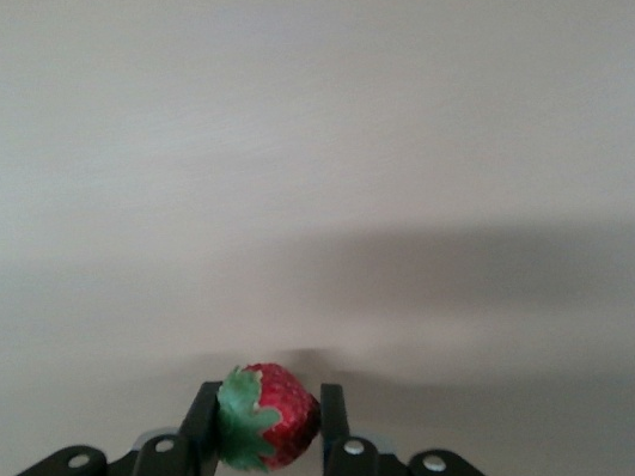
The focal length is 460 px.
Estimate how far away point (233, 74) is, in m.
0.167
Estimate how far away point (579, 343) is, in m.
0.160
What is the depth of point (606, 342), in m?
0.159
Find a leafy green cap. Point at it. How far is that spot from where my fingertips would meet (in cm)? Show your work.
Where the fingertips would meet: pixel (273, 410), depth ≈ 16.4 cm
Leafy green cap: pixel (238, 425), depth ≈ 13.3 cm
Ahead = object depth - fingertip depth = 13.3 - 16.4 = -3.1 cm
Right of the fingertips ≈ -0.8 cm
Down from the fingertips ≈ -0.7 cm
Total distance = √(ahead² + right² + down²) = √((-3.1)² + (-0.8)² + (-0.7)²) = 3.3 cm
